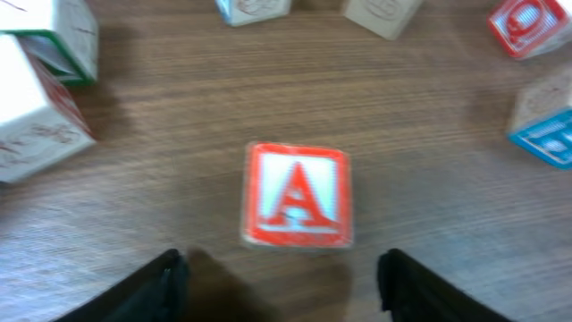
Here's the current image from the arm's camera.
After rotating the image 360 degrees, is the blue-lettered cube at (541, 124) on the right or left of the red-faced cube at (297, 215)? Right
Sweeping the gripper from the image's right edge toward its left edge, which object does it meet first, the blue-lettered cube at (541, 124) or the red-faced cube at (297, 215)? The blue-lettered cube
